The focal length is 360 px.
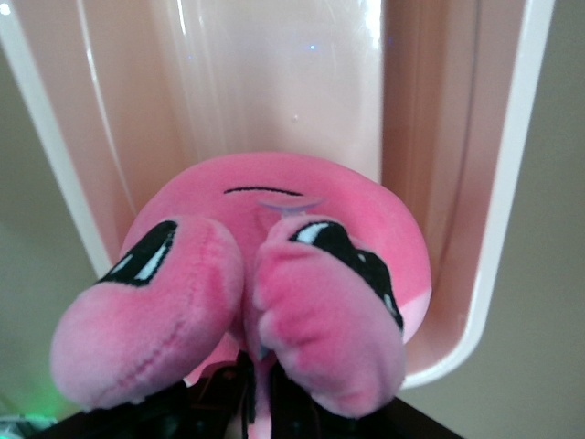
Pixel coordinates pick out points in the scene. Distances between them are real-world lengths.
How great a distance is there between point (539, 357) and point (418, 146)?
13.21 inches

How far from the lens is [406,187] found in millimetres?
314

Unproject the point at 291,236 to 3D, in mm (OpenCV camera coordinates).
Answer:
(-1, 4, 101)

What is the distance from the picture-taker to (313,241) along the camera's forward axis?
0.325 ft

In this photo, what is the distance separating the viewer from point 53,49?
0.177 metres

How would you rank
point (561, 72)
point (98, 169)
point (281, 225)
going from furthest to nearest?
point (561, 72), point (98, 169), point (281, 225)

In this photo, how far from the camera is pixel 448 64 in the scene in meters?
0.250

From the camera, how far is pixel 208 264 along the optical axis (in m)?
0.094

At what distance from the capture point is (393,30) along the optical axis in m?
0.265

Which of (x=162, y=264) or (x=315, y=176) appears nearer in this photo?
(x=162, y=264)

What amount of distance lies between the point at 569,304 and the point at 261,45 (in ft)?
1.391

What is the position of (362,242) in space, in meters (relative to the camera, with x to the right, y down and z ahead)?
(0.021, 0.007, 0.112)

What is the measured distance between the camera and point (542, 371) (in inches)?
17.50

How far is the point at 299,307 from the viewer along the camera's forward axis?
3.45 inches

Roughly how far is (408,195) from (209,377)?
0.247 m

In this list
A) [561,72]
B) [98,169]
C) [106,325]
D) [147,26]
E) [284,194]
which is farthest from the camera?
[561,72]

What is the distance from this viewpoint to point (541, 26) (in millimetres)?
151

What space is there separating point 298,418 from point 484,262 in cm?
15.7

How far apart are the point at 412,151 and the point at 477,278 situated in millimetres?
131

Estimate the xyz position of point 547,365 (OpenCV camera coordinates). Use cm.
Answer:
(31.6, 18.1, 43.9)

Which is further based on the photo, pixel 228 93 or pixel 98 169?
pixel 228 93

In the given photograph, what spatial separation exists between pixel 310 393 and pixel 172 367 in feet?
0.113

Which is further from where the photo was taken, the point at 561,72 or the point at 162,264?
the point at 561,72
